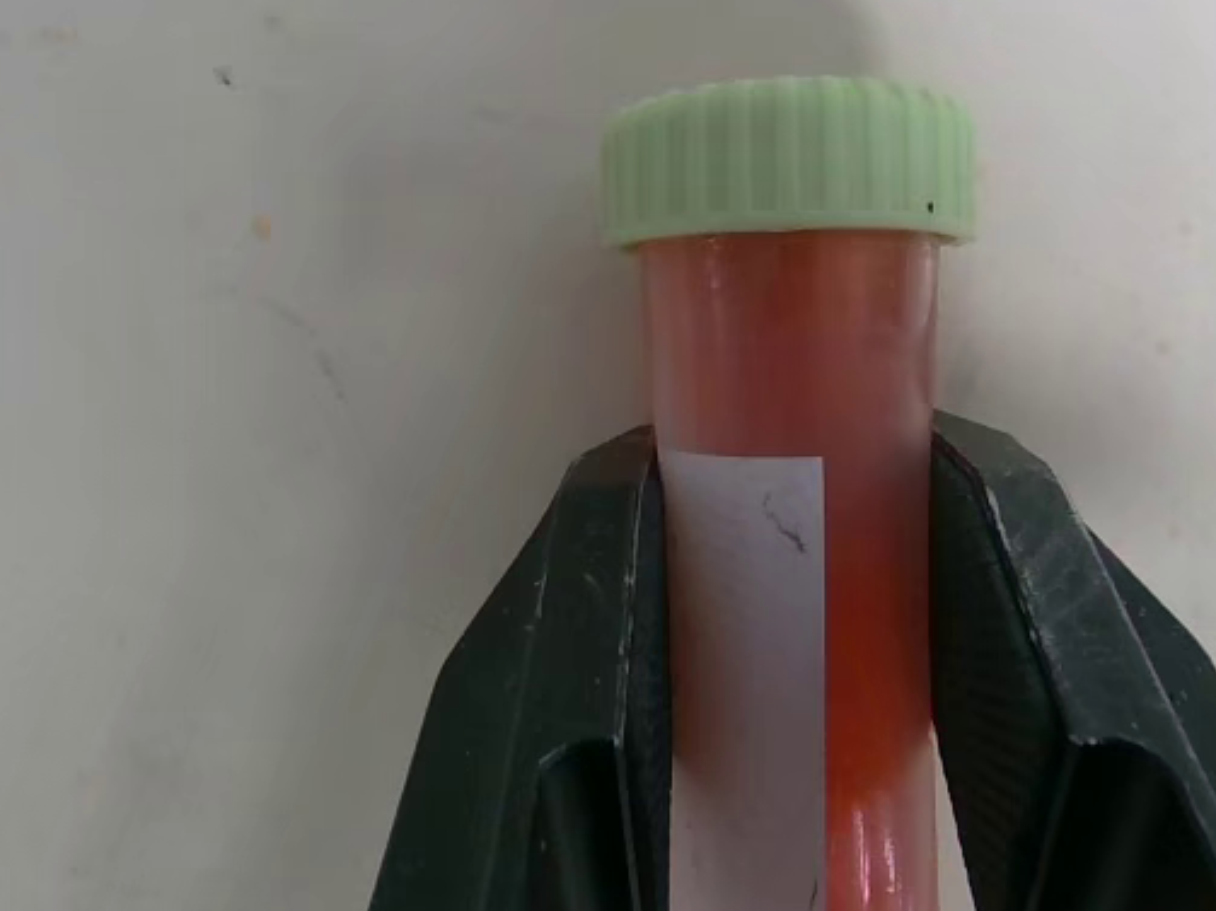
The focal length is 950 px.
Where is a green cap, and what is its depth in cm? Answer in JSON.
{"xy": [757, 153], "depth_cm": 7.3}
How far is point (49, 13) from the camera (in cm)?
9.8
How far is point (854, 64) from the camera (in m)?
0.100
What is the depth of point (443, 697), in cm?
6.3
